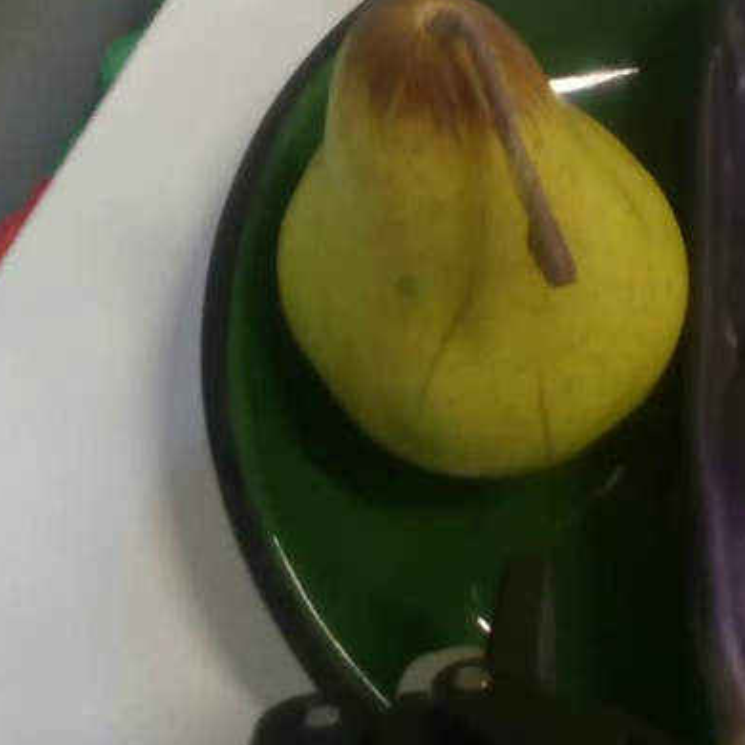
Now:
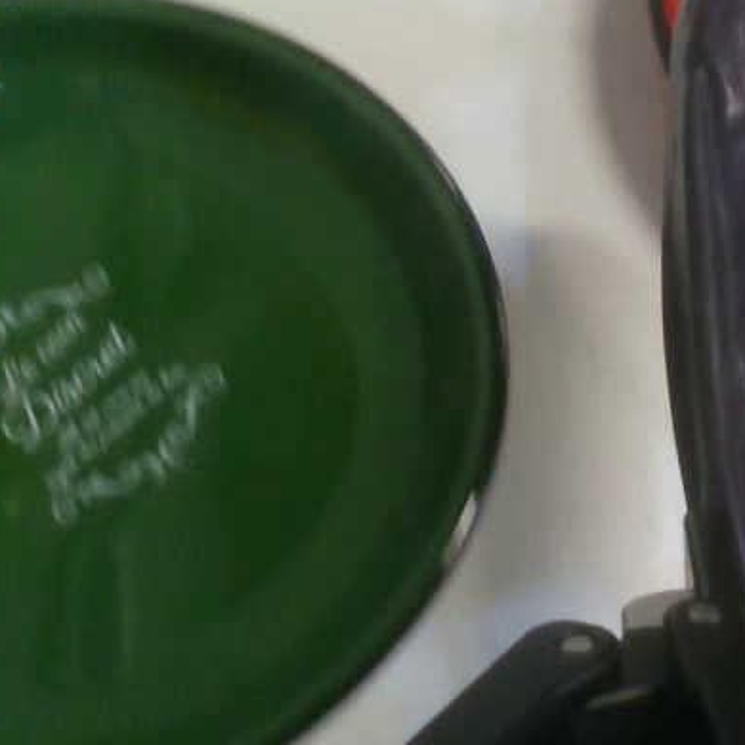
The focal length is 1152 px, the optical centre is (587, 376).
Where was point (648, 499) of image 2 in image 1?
out of view
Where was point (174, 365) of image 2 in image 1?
out of view
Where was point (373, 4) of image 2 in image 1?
out of view
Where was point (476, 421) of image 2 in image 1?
out of view
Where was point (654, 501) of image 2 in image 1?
out of view
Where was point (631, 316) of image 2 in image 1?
out of view
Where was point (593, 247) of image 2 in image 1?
out of view
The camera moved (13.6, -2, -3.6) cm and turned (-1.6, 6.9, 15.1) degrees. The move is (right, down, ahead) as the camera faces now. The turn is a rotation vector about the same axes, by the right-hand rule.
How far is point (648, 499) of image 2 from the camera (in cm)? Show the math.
In image 1: out of view, so can't triangulate
Depth by eye ~ 31.3 cm
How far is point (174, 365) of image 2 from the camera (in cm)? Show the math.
In image 1: out of view, so can't triangulate
Depth by eye ~ 30.6 cm
